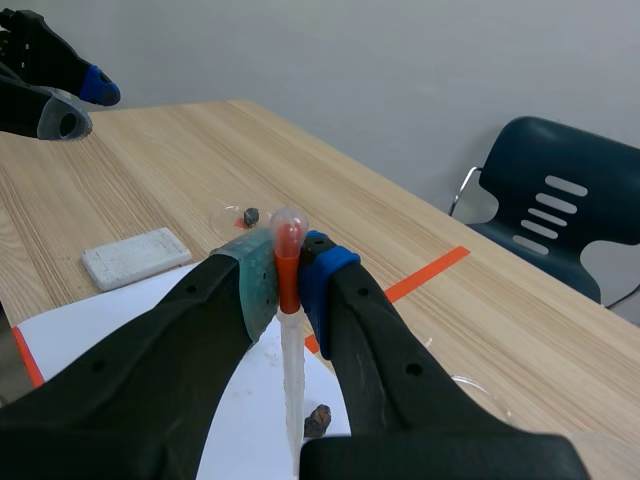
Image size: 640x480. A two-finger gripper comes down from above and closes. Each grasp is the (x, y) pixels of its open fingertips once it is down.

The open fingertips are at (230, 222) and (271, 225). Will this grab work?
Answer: Yes

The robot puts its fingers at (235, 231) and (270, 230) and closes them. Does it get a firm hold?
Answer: No

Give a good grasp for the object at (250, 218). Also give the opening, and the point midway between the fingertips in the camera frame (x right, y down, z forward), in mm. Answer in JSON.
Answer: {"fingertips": [[236, 222], [265, 222]], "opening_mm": 40, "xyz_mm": [-104, -21, 544]}

